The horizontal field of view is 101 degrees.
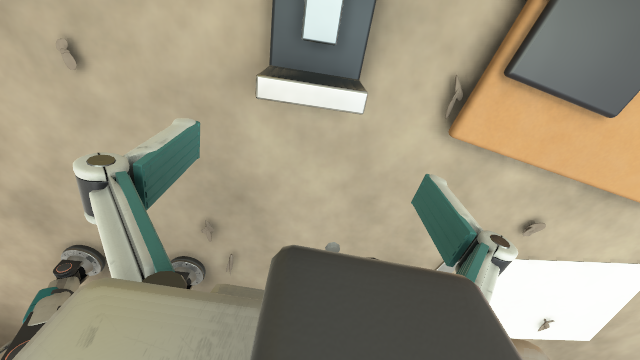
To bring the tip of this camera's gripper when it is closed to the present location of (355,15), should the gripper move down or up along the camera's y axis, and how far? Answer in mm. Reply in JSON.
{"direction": "up", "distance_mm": 232}

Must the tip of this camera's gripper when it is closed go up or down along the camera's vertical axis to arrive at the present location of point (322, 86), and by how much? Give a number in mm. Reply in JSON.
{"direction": "up", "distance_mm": 104}

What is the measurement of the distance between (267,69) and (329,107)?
10.2 cm

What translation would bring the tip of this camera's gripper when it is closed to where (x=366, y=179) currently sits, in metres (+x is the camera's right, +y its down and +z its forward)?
(0.104, 0.009, 0.401)

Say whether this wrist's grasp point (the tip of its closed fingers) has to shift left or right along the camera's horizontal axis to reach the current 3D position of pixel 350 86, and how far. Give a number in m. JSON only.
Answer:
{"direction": "right", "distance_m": 0.043}

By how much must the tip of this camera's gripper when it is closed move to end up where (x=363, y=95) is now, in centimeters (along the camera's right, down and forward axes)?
(5.7, -9.5, 15.5)

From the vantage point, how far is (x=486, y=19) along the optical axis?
42.3cm

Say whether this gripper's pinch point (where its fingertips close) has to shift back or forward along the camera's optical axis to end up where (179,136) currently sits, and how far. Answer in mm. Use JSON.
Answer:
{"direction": "back", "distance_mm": 37}

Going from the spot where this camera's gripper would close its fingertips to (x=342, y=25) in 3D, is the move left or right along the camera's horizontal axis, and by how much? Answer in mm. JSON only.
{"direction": "right", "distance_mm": 37}

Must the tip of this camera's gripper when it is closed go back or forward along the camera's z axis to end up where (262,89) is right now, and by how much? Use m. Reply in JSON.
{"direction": "forward", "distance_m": 0.152}

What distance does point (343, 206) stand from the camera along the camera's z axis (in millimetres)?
610

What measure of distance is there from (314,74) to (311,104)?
7.1cm

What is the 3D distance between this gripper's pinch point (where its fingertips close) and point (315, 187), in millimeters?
413

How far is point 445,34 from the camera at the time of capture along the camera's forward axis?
1.424 feet

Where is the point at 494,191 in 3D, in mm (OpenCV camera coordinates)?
(387, 26, 587)

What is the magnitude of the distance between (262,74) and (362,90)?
0.406 ft

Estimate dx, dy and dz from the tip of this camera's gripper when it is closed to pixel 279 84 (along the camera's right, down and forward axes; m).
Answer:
(-0.046, -0.106, 0.149)

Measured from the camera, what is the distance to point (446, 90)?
1.570ft

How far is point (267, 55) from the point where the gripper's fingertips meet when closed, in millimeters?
355

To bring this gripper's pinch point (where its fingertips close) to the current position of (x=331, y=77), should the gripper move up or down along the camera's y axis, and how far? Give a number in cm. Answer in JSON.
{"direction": "up", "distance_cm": 13.7}
